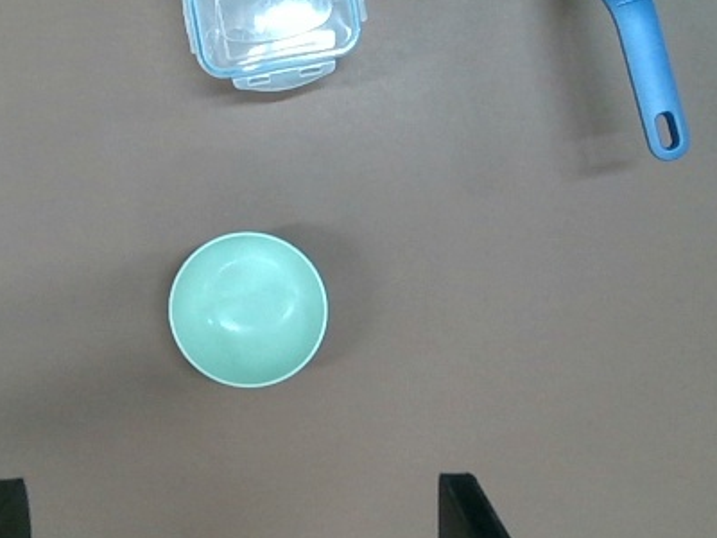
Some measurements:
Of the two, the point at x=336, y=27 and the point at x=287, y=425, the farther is the point at x=287, y=425.
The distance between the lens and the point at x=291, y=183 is 0.618 meters.
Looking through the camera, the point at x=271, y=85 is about 0.570 meters away.
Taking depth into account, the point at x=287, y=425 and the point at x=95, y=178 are 0.289 meters apart.
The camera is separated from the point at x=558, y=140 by 0.632 meters.
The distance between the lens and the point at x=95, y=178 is 0.601 meters.
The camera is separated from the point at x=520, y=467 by 0.679 meters.
